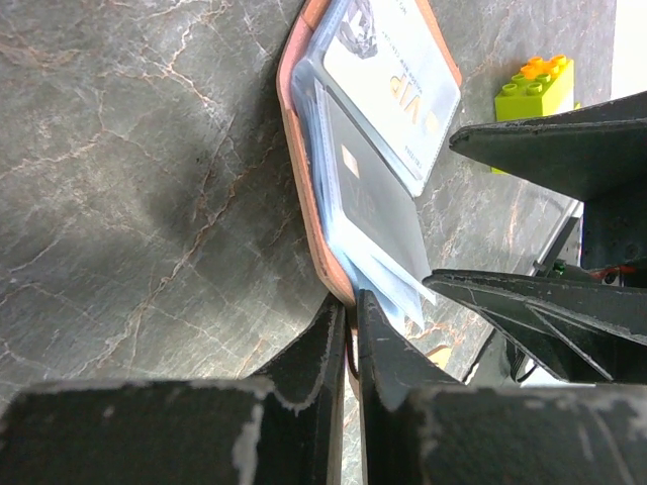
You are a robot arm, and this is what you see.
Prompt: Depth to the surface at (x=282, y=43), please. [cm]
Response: 15.1 cm

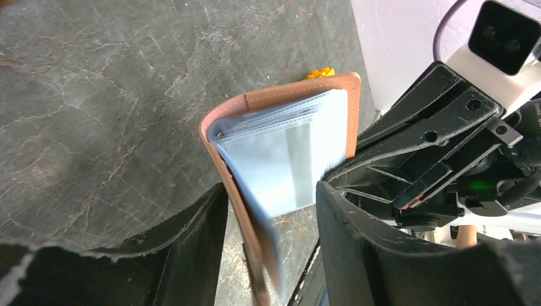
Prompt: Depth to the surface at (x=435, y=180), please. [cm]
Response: 20.3 cm

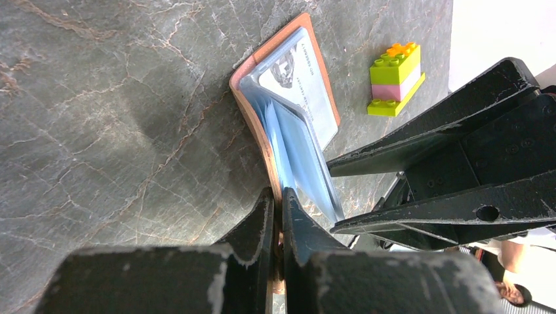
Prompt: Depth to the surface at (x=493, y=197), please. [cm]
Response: 13.8 cm

